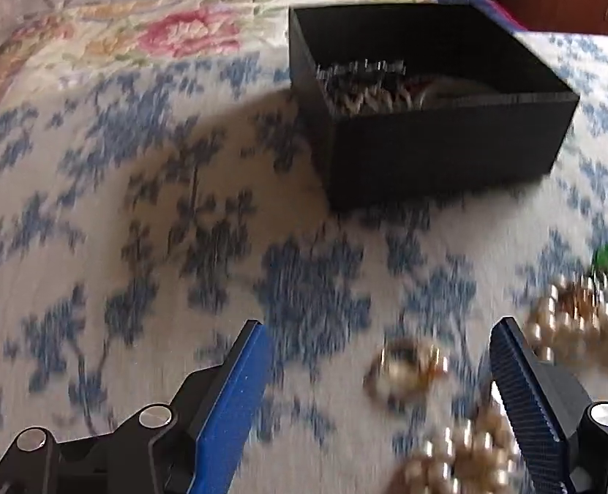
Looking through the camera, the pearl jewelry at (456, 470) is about 0.129 meters away.
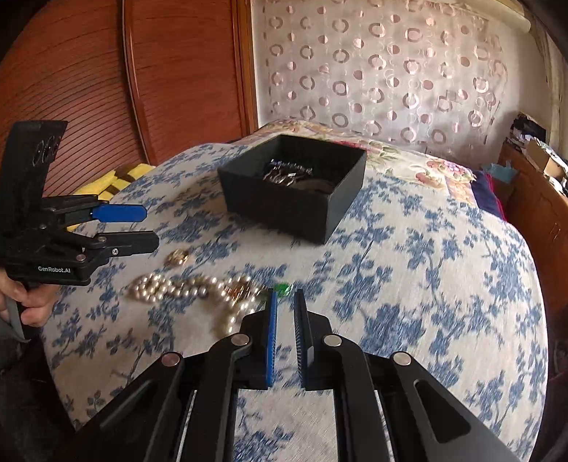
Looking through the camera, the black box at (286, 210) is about 0.208 meters away.
